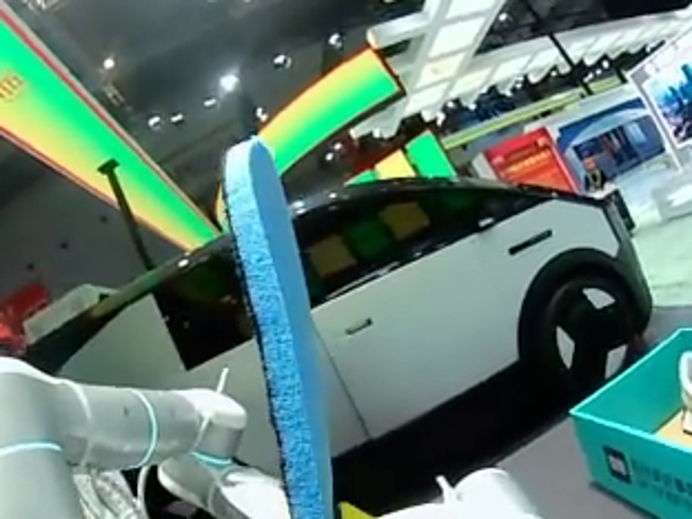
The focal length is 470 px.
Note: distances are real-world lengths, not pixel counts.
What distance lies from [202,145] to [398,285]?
5.476 meters

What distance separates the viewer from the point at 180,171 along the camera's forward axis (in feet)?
23.112

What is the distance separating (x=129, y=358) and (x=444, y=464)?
1.988m

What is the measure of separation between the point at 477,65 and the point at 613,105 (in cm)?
242.6

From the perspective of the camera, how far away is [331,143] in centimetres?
694.7

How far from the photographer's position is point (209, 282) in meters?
2.706

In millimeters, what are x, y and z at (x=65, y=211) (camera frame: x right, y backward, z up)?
(-4079, -6048, 851)

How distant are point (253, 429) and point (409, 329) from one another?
104.6 cm

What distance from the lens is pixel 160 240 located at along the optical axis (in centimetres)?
659.1

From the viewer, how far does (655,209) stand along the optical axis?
5899mm

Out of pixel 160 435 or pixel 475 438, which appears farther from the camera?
pixel 475 438

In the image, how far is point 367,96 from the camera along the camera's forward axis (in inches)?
269.01

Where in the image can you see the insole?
[291,495]

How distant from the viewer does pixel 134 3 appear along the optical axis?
480.5 centimetres

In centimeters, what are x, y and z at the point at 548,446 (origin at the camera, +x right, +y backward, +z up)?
(42.9, -85.7, -37.3)

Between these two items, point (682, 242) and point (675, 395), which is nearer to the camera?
point (675, 395)

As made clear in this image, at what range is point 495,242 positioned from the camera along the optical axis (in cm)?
271.7

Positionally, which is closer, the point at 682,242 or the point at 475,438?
the point at 475,438
